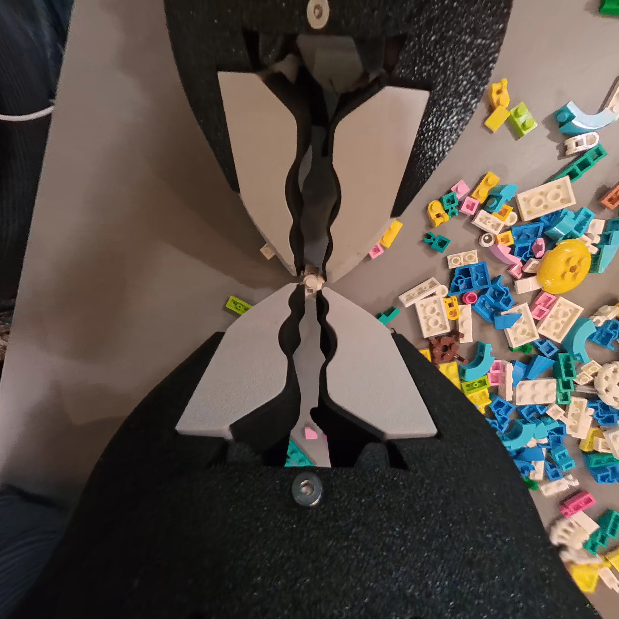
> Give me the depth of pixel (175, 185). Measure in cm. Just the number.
16.0
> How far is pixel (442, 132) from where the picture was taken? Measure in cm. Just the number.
8.0
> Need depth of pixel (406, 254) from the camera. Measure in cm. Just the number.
16.0
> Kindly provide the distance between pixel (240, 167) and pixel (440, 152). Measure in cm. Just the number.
7.2
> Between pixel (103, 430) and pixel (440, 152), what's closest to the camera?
pixel (440, 152)
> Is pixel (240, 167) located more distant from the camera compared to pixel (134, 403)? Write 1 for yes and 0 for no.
0
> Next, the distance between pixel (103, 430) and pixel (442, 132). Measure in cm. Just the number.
25.9
